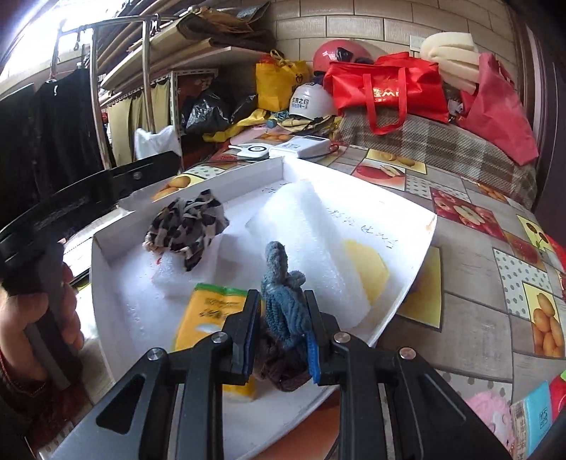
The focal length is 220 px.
Estimate the distance from the camera to pixel (x=199, y=213). I need it in centimetres.

~17.0 cm

Which is nearest the camera out of pixel (x=346, y=115) and pixel (x=244, y=371)?

Pixel (x=244, y=371)

How far away does pixel (x=398, y=270) sit from the point where this was shot? I need it in centimetres.

~19.0 cm

Estimate, in the real 3D scene, the distance from pixel (x=199, y=213) to pixel (x=244, y=371). I need it in centimetres.

~13.6 cm

What's the camera depth reading for pixel (x=132, y=372)? I need it in centimetres.

~5.1 cm

Please report the distance between the lens and pixel (x=215, y=121). I need it in centimetres.

~85.0 cm

